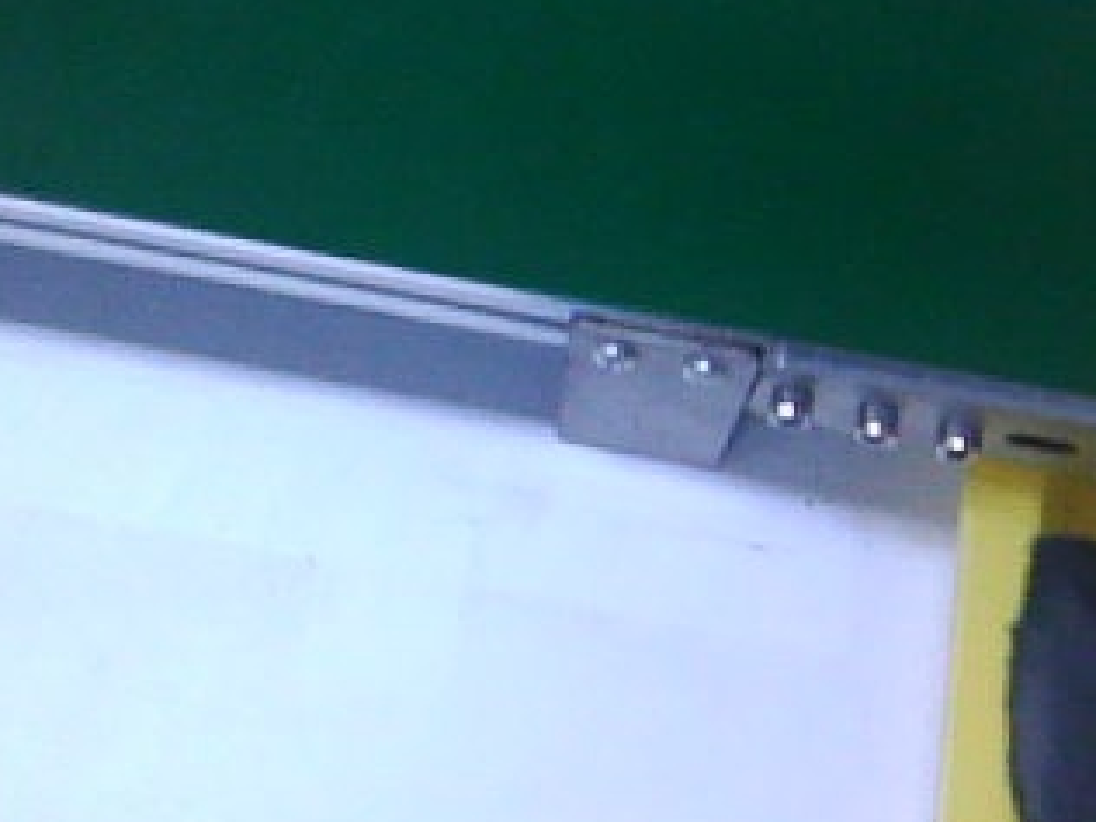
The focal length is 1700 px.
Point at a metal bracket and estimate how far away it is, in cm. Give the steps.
Position in the image: (660, 393)
Edges: (565, 377), (743, 407)
Size in pixels = √((743 − 565)² + (407 − 377)²) = 181 px
Physical size ≈ 3.3 cm
Distance = focal length × physical size ÷ size in pixels = 1700 × 3.3 ÷ 181 = 31.0 cm
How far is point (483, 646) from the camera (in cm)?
33.7
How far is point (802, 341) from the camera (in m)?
0.287
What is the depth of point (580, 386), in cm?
31.8
